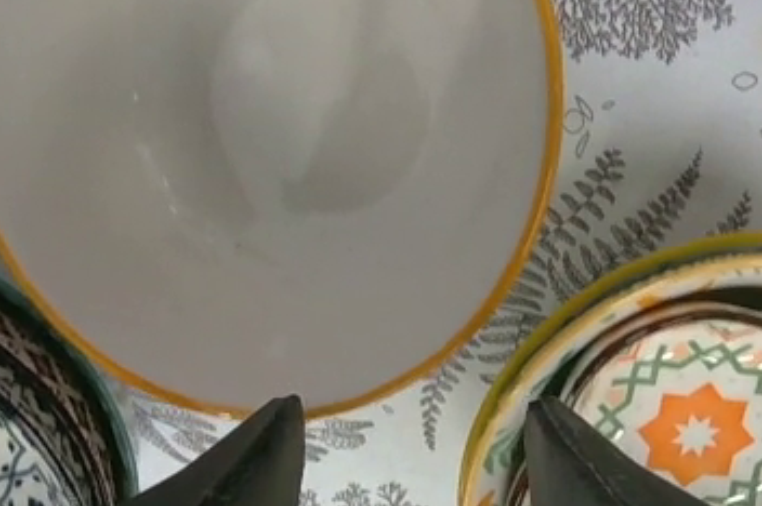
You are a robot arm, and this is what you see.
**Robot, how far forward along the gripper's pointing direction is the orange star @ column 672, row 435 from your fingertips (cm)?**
About 3.3 centimetres

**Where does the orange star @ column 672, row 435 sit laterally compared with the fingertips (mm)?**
65 millimetres to the right

